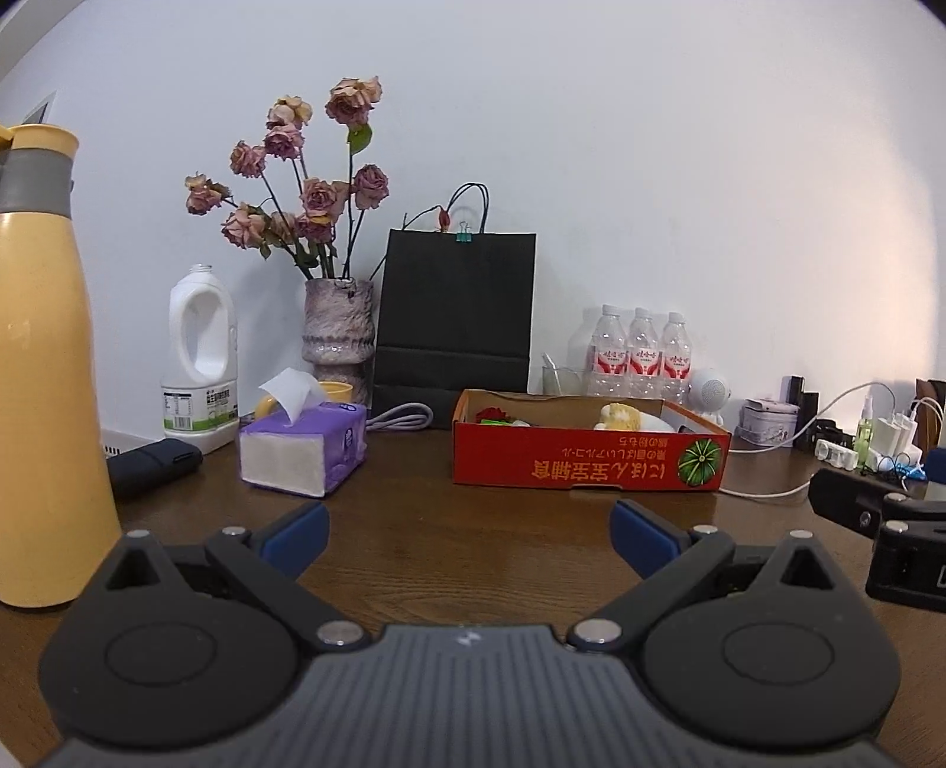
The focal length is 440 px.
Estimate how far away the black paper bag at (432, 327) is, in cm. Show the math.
True span ≈ 25.1 cm
Edge pixels: (378, 325), (529, 333)
Span in the image = sqrt((529 - 378)^2 + (333 - 325)^2) = 151 px
Depth = focal length * true span / span in the image = 440 * 25.1 / 151 = 73.1 cm
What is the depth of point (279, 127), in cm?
54.9
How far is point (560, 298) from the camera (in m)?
0.798
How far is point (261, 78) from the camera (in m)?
0.777
